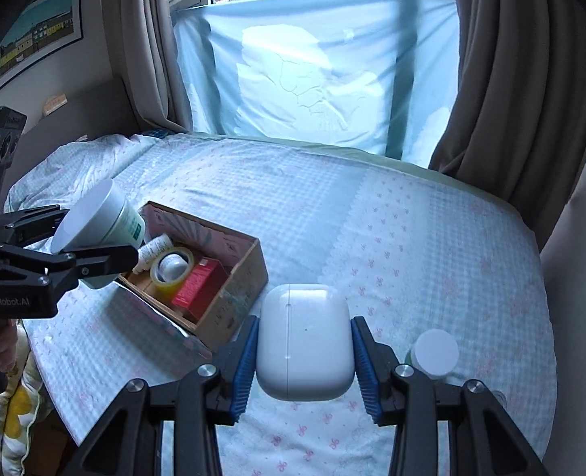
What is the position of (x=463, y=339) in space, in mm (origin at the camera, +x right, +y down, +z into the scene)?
(262, 151, 293)

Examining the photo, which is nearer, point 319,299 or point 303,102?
point 319,299

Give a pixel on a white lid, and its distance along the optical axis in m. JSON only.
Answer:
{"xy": [434, 354], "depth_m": 0.249}

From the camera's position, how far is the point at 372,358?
0.256 ft

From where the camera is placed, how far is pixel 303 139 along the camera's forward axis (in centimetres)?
104.5

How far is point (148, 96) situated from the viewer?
0.874 m

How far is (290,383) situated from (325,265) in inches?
13.22

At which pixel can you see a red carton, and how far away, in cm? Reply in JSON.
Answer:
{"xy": [200, 285], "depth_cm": 36.3}

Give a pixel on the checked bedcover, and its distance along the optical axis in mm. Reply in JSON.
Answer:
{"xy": [384, 211], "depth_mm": 501}

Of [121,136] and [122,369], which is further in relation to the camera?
[121,136]

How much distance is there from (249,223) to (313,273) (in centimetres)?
17.8

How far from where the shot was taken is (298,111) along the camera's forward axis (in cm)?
96.6

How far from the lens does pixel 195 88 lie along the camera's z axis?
1.030 meters

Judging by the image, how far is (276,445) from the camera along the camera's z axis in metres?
0.226

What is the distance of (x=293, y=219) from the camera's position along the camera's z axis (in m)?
0.499

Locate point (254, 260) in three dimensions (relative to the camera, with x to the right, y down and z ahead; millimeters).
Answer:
(-54, 31, 348)

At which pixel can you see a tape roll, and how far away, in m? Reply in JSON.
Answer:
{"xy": [172, 265], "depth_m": 0.388}

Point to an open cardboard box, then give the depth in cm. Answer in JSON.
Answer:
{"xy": [230, 291], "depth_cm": 31.0}

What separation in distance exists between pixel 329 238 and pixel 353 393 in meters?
0.276

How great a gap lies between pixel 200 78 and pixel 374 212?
3.587 feet

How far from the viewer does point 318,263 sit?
421mm

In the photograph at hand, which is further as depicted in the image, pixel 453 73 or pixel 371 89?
pixel 371 89

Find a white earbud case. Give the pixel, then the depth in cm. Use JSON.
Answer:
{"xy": [305, 342], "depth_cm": 9.4}
